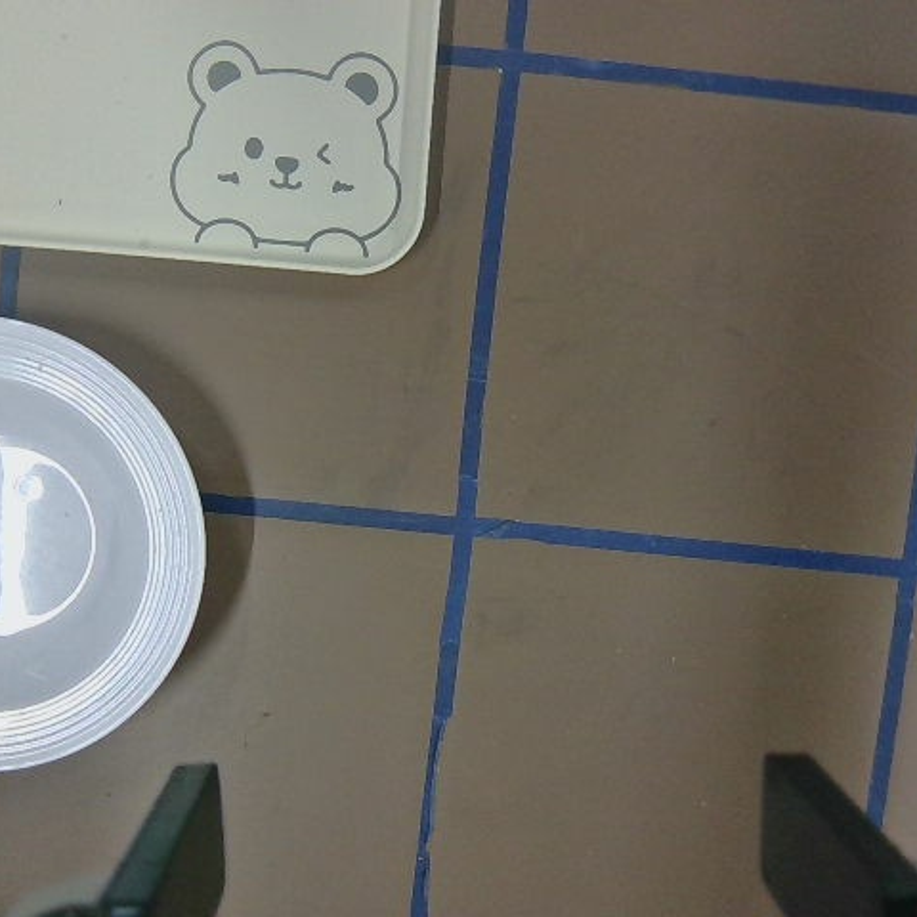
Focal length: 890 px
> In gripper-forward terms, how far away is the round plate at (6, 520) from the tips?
It's 29.7 cm.
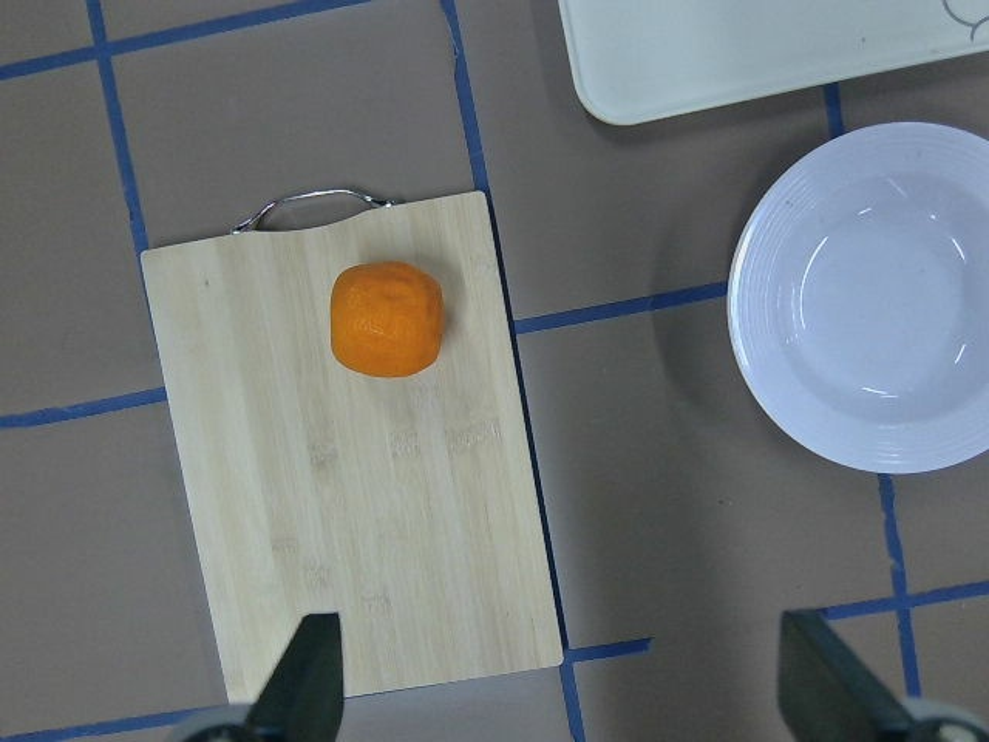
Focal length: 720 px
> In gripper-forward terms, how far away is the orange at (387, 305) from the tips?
It's 26.6 cm.
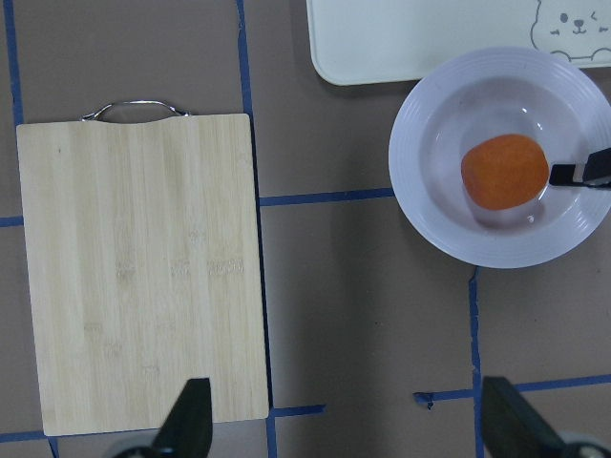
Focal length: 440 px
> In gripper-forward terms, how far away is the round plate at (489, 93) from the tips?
It's 32.3 cm.
